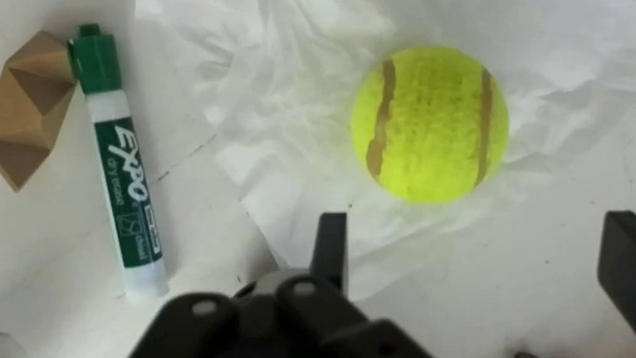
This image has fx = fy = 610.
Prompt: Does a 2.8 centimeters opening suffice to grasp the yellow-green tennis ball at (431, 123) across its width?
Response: No.

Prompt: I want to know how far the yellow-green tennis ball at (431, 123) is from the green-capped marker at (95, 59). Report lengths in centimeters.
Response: 13.7

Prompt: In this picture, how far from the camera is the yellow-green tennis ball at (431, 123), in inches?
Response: 8.5

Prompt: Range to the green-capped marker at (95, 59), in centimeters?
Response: 24.4

